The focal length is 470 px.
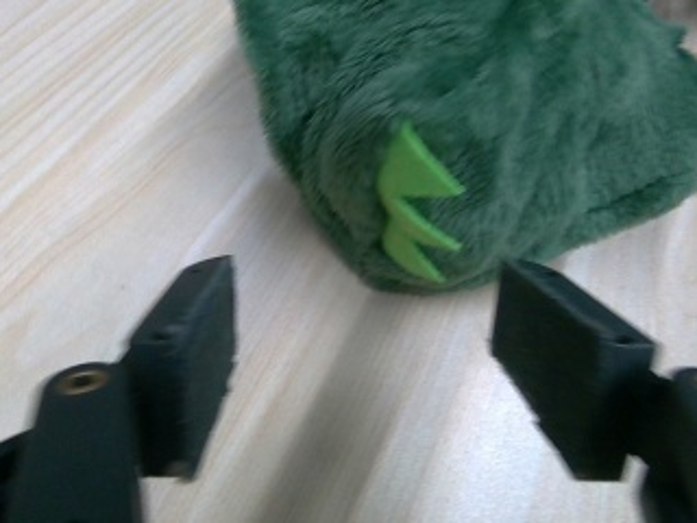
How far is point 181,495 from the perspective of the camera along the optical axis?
12.1 cm

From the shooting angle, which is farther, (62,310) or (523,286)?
(62,310)

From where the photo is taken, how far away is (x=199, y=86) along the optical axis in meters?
0.19

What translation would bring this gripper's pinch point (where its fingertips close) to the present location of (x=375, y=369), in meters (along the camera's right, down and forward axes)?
(0.004, 0.025, 0.030)

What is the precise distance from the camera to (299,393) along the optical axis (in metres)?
0.14

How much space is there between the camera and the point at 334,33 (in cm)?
12.5

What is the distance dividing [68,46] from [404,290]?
0.17 meters

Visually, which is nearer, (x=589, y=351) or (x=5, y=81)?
(x=589, y=351)

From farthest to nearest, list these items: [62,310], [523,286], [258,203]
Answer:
1. [258,203]
2. [62,310]
3. [523,286]

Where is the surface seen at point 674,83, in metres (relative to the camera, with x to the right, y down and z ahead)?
(0.093, -0.051, 0.140)

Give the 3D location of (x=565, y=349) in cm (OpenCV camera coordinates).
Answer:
(3.5, 1.4, 7.9)

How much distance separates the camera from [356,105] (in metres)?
0.12

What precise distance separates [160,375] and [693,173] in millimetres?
160

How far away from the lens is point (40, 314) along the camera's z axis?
0.446 feet

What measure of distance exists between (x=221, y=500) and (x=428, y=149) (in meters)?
0.10

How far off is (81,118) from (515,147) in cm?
15.2

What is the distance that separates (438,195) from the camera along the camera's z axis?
11.8cm

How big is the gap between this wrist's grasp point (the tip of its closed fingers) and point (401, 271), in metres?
0.03

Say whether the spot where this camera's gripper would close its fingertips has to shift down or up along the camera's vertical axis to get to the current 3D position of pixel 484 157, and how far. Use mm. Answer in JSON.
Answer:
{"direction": "up", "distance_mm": 33}

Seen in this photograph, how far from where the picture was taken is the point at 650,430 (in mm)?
70

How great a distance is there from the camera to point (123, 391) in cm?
6.2

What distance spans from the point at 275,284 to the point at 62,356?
65 millimetres

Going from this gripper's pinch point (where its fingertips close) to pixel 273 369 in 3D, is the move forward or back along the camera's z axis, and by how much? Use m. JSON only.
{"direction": "forward", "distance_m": 0.025}

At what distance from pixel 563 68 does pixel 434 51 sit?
3.3cm

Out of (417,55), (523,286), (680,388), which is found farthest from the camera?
(417,55)

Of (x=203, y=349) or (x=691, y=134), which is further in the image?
(x=691, y=134)

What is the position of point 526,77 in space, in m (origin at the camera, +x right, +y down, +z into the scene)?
(0.043, -0.045, 0.117)
